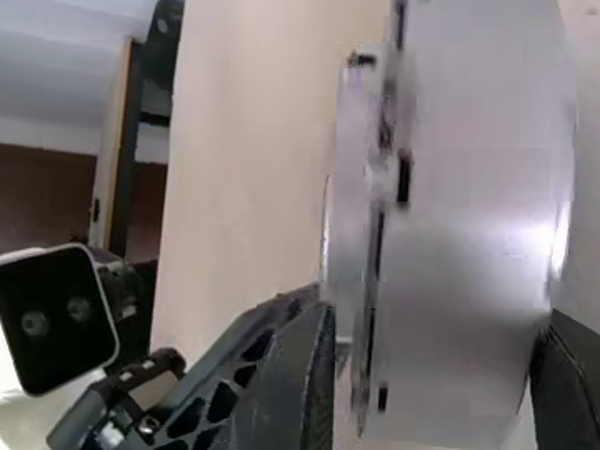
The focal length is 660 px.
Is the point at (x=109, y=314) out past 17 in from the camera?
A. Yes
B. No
B
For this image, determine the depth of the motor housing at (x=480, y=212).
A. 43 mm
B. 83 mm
B
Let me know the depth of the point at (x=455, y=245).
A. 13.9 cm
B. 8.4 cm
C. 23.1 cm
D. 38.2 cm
B
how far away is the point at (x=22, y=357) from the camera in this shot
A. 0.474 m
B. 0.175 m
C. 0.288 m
B
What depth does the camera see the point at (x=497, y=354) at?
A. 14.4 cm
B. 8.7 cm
B
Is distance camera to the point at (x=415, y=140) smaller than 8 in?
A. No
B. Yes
B
